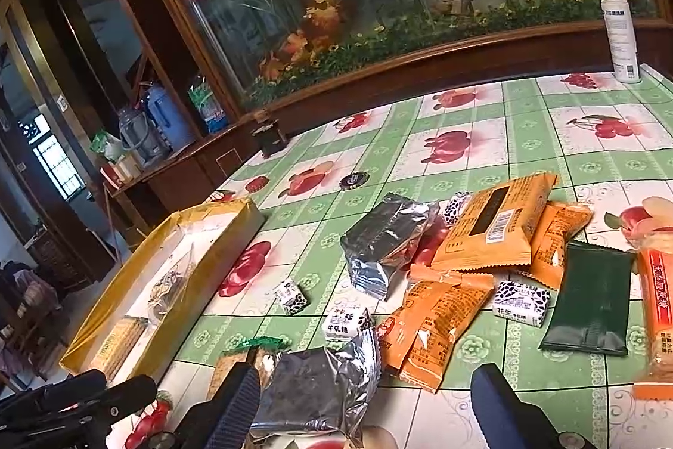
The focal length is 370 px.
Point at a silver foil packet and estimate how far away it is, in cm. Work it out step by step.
Location: (381, 241)
Edge pixels: (352, 285), (409, 198)
Apparent span = √((409 - 352)² + (285 - 198)²) = 104 px
Physical span ≈ 8.8 cm
Distance from the camera = focal length · physical span / apparent span = 370 · 8.8 / 104 = 31.3 cm
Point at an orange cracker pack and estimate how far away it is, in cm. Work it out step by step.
Location: (418, 336)
Edge pixels: (402, 304), (460, 335)
Apparent span = √((460 - 402)² + (335 - 304)²) = 66 px
Physical span ≈ 4.1 cm
Distance from the camera = focal length · physical span / apparent span = 370 · 4.1 / 66 = 23.0 cm
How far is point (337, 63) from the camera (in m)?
1.238
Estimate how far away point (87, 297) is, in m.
2.968
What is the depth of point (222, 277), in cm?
38.7
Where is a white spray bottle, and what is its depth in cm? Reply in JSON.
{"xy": [616, 10], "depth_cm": 32.6}
